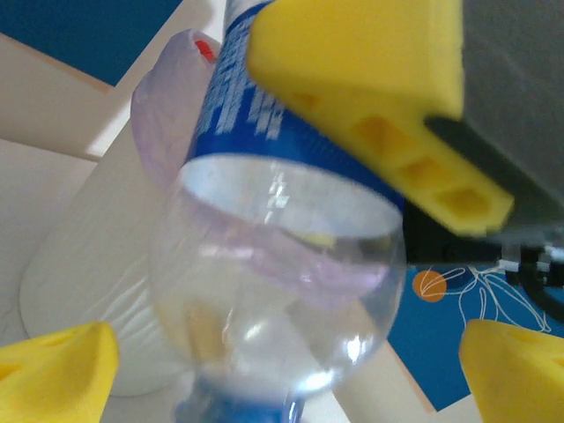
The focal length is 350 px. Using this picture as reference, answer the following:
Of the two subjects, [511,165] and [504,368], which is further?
[504,368]

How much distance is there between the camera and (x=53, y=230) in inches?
12.36

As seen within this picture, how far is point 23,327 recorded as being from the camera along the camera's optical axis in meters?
0.32

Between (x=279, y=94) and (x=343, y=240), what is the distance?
0.05 metres

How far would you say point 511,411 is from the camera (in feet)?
0.24

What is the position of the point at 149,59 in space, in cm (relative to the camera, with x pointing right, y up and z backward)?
(-19.8, 22.5, -51.1)

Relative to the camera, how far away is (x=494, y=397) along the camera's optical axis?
0.08m

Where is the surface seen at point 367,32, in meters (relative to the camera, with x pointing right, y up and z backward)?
(0.014, 0.029, -0.055)

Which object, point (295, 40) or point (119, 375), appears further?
point (119, 375)

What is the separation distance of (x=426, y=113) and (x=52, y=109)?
1.874 ft

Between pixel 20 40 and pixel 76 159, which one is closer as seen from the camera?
pixel 20 40

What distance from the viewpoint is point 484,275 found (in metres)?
0.62

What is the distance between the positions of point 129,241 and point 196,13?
0.38m

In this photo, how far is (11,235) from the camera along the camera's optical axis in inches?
14.80

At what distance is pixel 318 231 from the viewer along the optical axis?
3.98 inches

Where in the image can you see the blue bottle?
(265,282)

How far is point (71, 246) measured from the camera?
295mm

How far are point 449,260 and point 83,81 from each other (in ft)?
1.75
